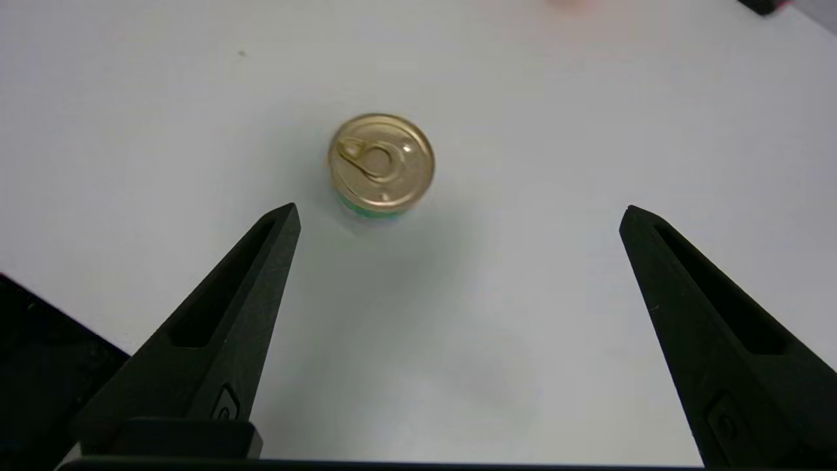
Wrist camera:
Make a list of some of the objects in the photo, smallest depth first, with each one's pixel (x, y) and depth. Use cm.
black object: [752, 396], 6.8 cm
black object: [51, 365], 22.9 cm
small gold tin can: [380, 165], 26.3 cm

